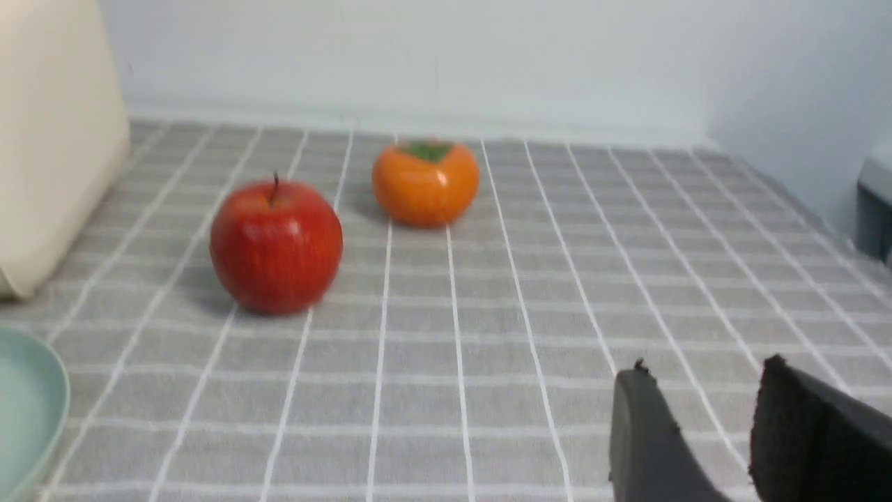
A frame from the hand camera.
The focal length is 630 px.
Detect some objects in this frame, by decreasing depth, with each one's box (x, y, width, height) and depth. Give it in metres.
1. orange persimmon: [372, 140, 107, 87], 0.490 m
2. red apple: [210, 174, 133, 140], 0.372 m
3. light green plate: [0, 326, 70, 176], 0.330 m

